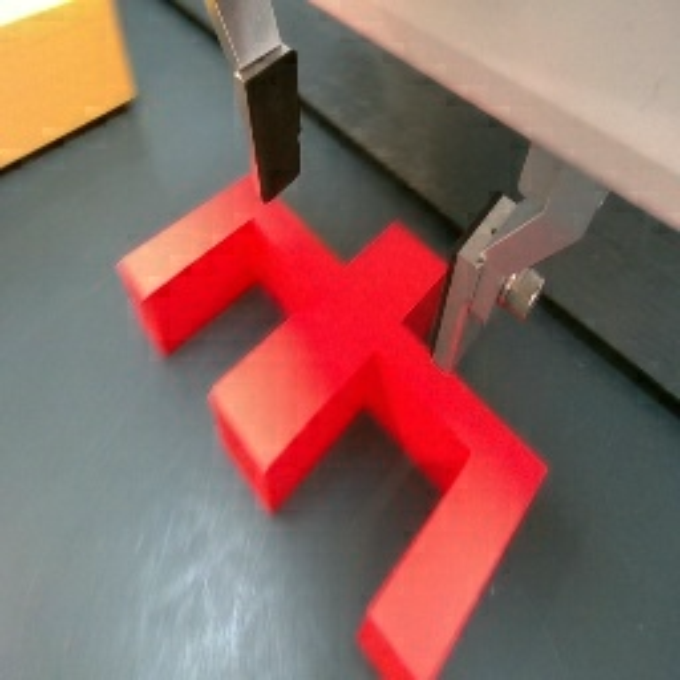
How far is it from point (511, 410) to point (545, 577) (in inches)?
2.04

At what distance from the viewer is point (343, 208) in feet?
0.767

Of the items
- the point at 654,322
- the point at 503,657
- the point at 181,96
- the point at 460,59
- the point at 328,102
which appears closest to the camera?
the point at 460,59

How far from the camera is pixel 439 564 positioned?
11.8 cm

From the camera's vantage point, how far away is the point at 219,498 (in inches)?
6.09

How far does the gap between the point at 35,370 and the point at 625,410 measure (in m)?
0.257

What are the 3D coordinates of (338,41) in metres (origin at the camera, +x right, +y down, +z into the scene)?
(0.004, -0.138, 0.254)

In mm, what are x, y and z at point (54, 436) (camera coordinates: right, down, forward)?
(-110, 29, 162)

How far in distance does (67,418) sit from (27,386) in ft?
0.076

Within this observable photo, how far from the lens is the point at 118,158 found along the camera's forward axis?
0.245 meters

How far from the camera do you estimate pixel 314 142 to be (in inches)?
10.32

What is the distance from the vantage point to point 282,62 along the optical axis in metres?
0.152

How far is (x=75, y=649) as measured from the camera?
0.426ft

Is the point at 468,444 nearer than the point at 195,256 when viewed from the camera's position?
Yes

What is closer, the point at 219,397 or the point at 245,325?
the point at 219,397

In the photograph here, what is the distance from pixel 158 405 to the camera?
17.1cm

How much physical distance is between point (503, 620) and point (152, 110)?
0.939 ft

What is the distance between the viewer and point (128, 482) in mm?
155

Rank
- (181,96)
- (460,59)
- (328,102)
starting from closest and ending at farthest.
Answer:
1. (460,59)
2. (328,102)
3. (181,96)

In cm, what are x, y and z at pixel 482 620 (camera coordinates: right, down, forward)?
(5.1, 7.2, 14.0)

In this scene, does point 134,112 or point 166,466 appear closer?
point 166,466

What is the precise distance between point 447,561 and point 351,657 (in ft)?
0.138

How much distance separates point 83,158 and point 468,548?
25.8cm
